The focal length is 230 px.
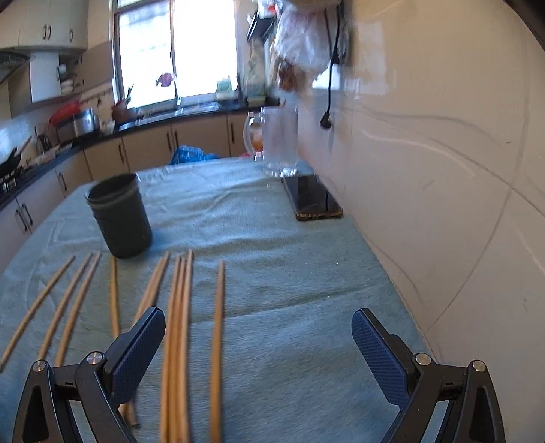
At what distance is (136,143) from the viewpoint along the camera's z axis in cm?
129.9

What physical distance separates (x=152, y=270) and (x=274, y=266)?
0.510 feet

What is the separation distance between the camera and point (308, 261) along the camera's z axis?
278 mm

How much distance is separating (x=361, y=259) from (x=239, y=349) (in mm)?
186

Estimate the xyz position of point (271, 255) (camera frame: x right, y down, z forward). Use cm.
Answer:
(-0.1, 4.3, 28.7)

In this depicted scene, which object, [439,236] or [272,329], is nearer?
[272,329]

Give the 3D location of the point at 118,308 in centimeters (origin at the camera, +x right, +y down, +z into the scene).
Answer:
(-17.4, 9.5, 20.4)

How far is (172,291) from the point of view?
231mm

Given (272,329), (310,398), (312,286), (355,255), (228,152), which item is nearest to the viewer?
(310,398)

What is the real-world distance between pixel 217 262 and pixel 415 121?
0.391m

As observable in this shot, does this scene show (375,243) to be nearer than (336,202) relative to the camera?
No

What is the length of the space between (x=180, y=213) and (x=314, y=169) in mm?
631

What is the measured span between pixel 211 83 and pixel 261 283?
6.632 feet

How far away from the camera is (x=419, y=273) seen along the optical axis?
347 mm

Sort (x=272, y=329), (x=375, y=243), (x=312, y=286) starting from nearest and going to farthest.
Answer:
1. (x=272, y=329)
2. (x=312, y=286)
3. (x=375, y=243)

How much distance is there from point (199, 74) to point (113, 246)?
1963 mm

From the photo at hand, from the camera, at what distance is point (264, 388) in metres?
0.148

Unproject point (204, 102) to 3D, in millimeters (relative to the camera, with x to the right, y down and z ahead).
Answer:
(-563, -1043, 1736)

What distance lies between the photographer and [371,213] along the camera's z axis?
0.513 meters

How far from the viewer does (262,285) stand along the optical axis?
0.807 ft

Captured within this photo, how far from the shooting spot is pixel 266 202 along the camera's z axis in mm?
405

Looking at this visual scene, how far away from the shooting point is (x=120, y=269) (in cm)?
25.8

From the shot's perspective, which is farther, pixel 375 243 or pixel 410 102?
pixel 375 243
